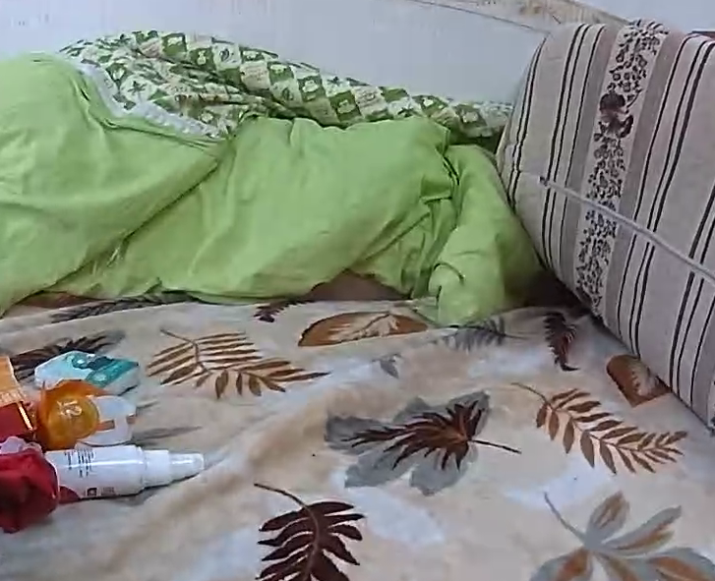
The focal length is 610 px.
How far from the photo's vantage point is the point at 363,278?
82.0 centimetres

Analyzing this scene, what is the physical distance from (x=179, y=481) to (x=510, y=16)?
1.126 meters

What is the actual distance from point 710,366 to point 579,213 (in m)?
0.254

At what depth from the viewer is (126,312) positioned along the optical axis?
2.084ft

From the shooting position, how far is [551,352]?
0.652 meters

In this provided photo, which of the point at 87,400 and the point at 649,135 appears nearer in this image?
the point at 87,400

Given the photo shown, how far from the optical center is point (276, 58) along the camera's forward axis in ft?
3.060

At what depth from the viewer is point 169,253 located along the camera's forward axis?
727 mm

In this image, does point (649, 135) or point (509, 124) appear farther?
point (509, 124)

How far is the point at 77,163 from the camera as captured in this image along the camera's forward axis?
2.237ft

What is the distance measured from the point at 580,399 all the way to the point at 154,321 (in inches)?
17.31

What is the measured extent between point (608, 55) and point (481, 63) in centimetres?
53.0

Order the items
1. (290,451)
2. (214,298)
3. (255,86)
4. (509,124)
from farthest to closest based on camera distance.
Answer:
(255,86)
(509,124)
(214,298)
(290,451)

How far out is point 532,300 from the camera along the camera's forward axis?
84.2 cm

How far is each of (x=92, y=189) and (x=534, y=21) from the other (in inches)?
36.77

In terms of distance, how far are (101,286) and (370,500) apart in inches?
19.02

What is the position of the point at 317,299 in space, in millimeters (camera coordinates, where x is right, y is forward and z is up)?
(-52, 785, -11)

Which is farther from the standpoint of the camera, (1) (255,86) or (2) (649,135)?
(1) (255,86)

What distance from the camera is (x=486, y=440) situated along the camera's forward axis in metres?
0.452

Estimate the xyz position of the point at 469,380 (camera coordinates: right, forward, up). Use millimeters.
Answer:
(106, 559, -82)

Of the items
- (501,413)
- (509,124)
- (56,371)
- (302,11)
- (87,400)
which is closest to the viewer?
(87,400)

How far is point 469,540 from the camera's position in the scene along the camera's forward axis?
0.321 metres

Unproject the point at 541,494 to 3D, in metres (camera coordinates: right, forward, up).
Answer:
(0.129, 0.384, -0.133)
